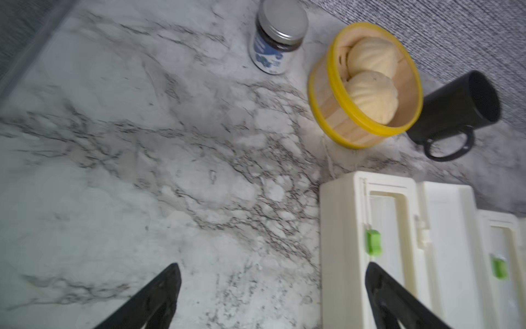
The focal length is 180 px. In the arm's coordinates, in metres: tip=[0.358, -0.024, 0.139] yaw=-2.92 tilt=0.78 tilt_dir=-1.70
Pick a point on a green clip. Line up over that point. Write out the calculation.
Green clip: at (373, 237)
Going straight down, the gripper lands at: (233, 241)
Gap right in the image ≈ 0.125 m
Gap up in the image ≈ 0.008 m
Image right, in the arm's axes = (cos(yaw), sin(yaw)) = (cos(-2.92), sin(-2.92)) = (-0.976, -0.220)
Image up, in the arm's axes = (-sin(yaw), cos(yaw)) = (0.220, -0.976)
Move = gap right × image right + gap up × image up = 0.125 × (-0.976, -0.220) + 0.008 × (0.220, -0.976) = (-0.120, -0.035) m
Target = tip + move = (0.358, -0.024) + (-0.120, -0.035) = (0.238, -0.059) m
Distance to move = √((-0.120)² + (-0.035)²) = 0.125 m
Lined up before moving (within 0.02 m)? 0.125 ≥ 0.02, so no
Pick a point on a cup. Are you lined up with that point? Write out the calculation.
Cup: at (461, 107)
Going straight down, the gripper lands at: (233, 241)
Gap right in the image ≈ 0.304 m
Gap up in the image ≈ 0.168 m
Image right, in the arm's axes = (cos(yaw), sin(yaw)) = (cos(-2.92), sin(-2.92)) = (-0.976, -0.220)
Image up, in the arm's axes = (-sin(yaw), cos(yaw)) = (0.220, -0.976)
Move = gap right × image right + gap up × image up = 0.304 × (-0.976, -0.220) + 0.168 × (0.220, -0.976) = (-0.260, -0.231) m
Target = tip + move = (0.358, -0.024) + (-0.260, -0.231) = (0.098, -0.255) m
Distance to move = √((-0.260)² + (-0.231)²) = 0.348 m
Lined up (within 0.02 m)? 0.348 ≥ 0.02, so no
